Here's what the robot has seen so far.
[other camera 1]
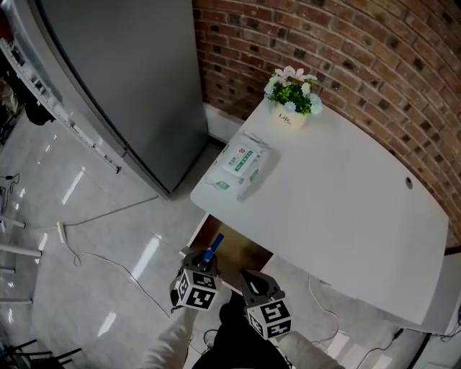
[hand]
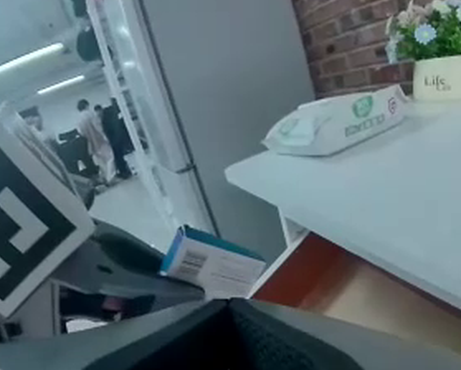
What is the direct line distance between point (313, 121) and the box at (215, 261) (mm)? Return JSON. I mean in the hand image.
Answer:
{"value_mm": 171}
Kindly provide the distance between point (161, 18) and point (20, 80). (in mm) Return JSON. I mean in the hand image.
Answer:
{"value_mm": 4060}
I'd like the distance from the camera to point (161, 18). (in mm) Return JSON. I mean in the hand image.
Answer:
{"value_mm": 557}
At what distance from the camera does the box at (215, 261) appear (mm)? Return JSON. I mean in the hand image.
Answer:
{"value_mm": 200}
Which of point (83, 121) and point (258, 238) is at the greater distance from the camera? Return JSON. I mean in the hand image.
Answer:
{"value": "point (83, 121)"}
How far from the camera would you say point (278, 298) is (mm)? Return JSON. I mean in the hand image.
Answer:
{"value_mm": 365}
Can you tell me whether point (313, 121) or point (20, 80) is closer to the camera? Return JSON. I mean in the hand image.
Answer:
{"value": "point (313, 121)"}
